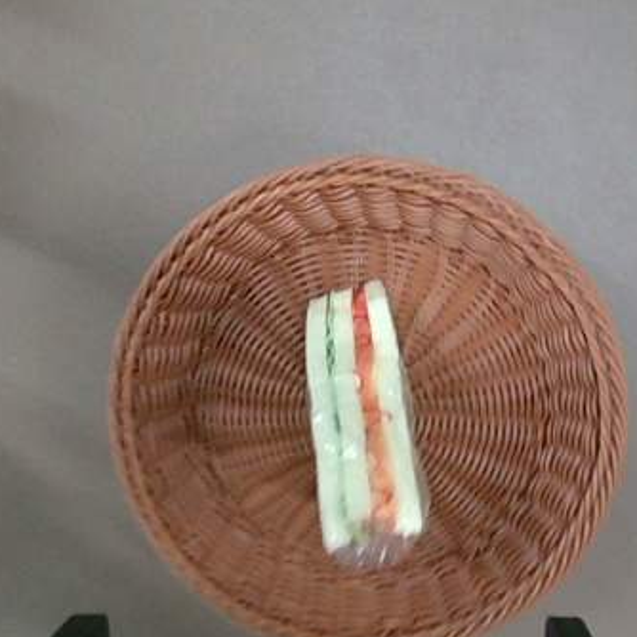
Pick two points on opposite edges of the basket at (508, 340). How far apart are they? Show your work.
Physical size ≈ 28.8 cm
Edge pixels: (111, 407), (624, 407)
Size in pixels = 624 - 111 = 513 px
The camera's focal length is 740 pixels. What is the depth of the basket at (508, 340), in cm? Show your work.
Depth = focal length · physical size / size in pixels = 740 · 28.8 / 513 = 41.5 cm
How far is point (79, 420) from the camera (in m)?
0.477
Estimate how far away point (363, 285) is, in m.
0.435
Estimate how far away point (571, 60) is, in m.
0.415
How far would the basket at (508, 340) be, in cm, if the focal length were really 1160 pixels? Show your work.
Depth = focal length · physical size / size in pixels = 1160 · 28.8 / 513 = 65.1 cm
